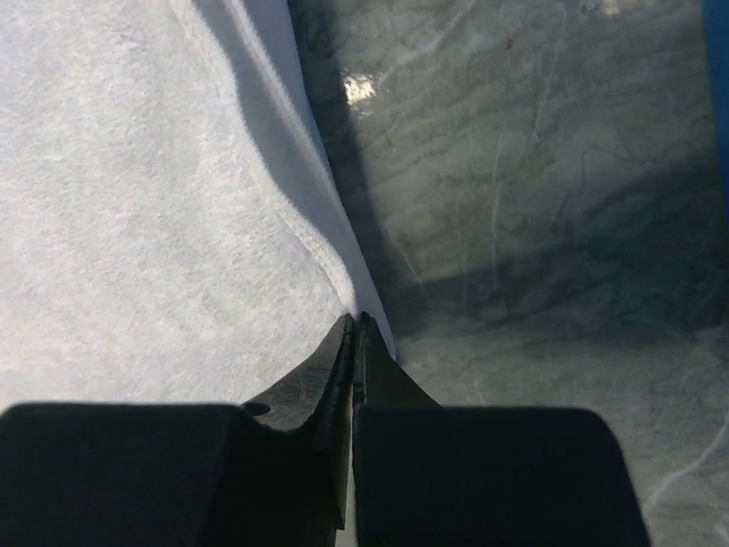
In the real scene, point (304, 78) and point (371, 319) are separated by 8.0 cm, point to point.
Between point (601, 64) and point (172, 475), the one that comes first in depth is point (172, 475).
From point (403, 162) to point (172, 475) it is 12.6 cm.
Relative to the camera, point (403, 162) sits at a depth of 14.4 cm.
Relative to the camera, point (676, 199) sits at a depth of 12.8 cm.
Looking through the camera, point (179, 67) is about 14.4 cm away.
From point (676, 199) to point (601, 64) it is 4.4 cm.
